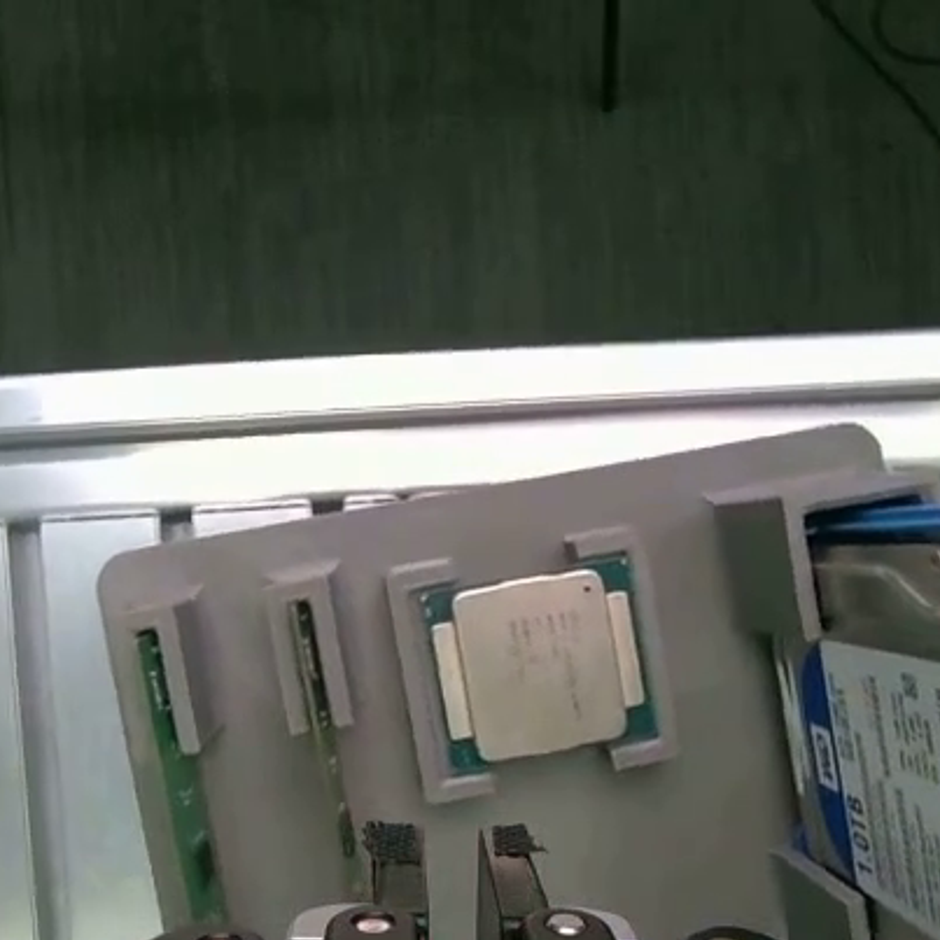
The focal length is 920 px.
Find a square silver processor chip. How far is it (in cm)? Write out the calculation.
Pixel: (532, 635)
Endpoints: (524, 578), (554, 750)
Size in pixels = √((554 − 524)² + (750 − 578)²) = 175 px
True size ≈ 4.3 cm
Distance = focal length × true size ÷ size in pixels = 920 × 4.3 ÷ 175 = 22.6 cm
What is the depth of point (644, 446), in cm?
24.8
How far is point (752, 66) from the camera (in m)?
1.10
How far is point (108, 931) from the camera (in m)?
0.24
